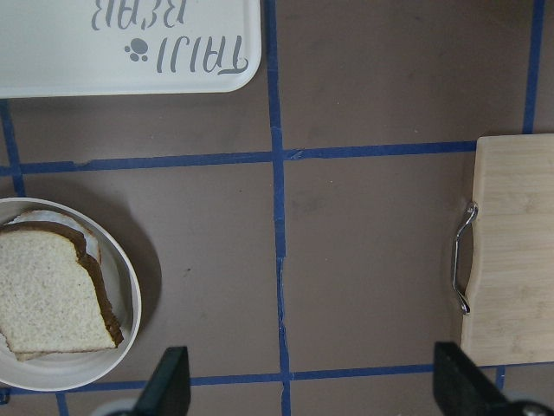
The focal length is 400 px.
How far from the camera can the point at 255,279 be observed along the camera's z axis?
410 mm

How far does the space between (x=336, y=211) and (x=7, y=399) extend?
0.413m

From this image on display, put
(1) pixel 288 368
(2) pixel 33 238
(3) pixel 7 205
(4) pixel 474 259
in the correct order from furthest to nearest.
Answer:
1. (1) pixel 288 368
2. (4) pixel 474 259
3. (3) pixel 7 205
4. (2) pixel 33 238

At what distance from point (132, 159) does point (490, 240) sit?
1.151 ft

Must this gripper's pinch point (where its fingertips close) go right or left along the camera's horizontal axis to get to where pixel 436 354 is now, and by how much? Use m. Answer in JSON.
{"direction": "right", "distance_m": 0.044}

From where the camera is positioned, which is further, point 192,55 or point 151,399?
point 192,55

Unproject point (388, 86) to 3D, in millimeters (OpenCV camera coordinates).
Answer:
(100, -111, 368)

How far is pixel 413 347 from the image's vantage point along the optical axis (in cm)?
43.2

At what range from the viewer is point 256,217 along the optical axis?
0.394 metres

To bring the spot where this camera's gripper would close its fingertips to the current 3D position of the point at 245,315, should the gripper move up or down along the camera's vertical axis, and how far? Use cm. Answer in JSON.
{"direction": "down", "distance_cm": 5.4}

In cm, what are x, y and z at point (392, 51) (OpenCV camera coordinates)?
(10.2, -14.0, 36.1)

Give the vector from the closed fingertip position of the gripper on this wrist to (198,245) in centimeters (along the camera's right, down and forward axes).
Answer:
(-9.1, -2.0, 24.0)

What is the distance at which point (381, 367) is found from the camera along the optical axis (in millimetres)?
437

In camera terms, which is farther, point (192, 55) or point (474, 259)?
point (474, 259)

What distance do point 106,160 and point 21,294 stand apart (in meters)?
0.142

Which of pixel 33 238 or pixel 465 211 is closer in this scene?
pixel 33 238

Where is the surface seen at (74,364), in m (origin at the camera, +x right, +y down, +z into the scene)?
(-0.212, 0.162, 0.416)

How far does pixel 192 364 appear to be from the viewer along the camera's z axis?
431 mm

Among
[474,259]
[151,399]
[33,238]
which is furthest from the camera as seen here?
[474,259]

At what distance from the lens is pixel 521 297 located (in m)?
0.405

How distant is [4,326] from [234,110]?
0.296 meters

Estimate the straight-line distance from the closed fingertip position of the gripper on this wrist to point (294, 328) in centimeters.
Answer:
27.2

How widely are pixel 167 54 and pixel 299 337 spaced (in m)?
0.306

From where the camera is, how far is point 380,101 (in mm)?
371

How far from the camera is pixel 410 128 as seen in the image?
1.238 ft

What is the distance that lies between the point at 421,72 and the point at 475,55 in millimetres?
50

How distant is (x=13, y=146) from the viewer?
14.69 inches
